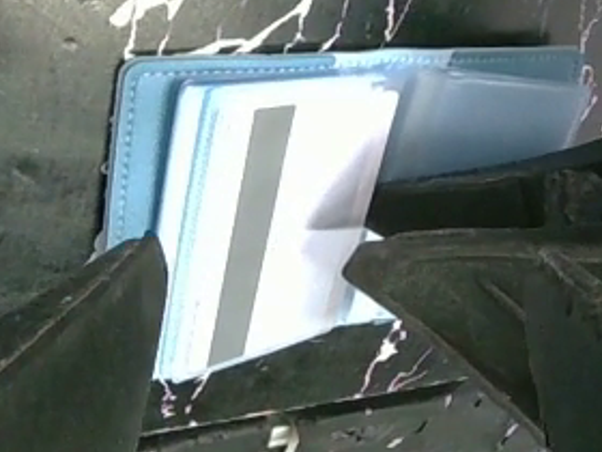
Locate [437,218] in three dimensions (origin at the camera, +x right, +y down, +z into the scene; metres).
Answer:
(0.041, -0.003, 0.253)

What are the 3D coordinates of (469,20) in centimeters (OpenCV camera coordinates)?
(5.1, -6.1, 24.5)

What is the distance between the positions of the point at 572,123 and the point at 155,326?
7.54 inches

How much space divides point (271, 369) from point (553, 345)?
185 mm

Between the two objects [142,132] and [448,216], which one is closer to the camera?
[142,132]

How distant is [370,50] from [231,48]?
4.2cm

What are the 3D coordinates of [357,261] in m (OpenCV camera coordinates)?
(0.016, 0.009, 0.229)

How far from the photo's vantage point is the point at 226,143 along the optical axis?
0.690 ft

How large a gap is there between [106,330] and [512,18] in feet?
0.613

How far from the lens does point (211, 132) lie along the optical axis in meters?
0.207

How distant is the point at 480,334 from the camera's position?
23.0 cm

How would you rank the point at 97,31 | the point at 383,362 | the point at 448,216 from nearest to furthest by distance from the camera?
1. the point at 97,31
2. the point at 448,216
3. the point at 383,362

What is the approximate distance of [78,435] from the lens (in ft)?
0.334

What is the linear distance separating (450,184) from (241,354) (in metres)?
0.081

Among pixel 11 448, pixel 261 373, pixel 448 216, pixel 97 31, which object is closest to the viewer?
pixel 11 448

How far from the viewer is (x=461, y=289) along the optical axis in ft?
0.741

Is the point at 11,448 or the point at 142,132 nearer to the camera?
the point at 11,448

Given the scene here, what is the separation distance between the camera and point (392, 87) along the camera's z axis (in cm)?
23.1

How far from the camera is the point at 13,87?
0.599 ft

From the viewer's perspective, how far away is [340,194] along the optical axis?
242 millimetres

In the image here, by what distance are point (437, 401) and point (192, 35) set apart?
0.763 ft

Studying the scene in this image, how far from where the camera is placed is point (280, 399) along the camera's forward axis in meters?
0.306

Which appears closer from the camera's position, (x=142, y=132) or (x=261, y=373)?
(x=142, y=132)
